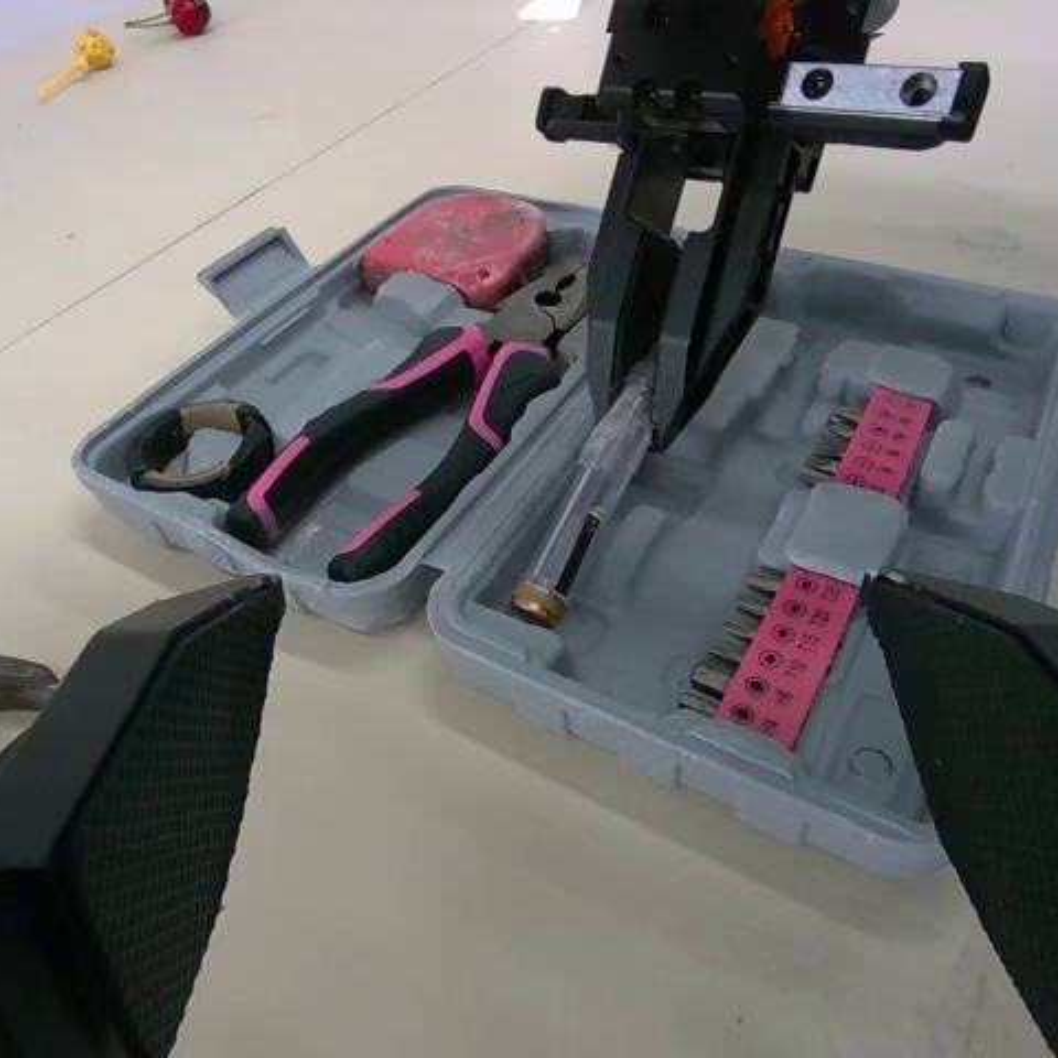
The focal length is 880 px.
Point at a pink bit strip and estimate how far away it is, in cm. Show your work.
Position in the image: (880, 452)
Opposite edges: (856, 431), (916, 453)
Span in pixels = √((916 − 856)² + (453 − 431)²) = 64 px
True span ≈ 1.5 cm
Depth = focal length × true span / span in pixels = 880 × 1.5 / 64 = 20.6 cm
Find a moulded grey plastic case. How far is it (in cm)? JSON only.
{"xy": [715, 508], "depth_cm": 22.8}
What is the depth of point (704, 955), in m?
0.158
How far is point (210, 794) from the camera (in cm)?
7.9
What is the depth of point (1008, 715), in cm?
7.5
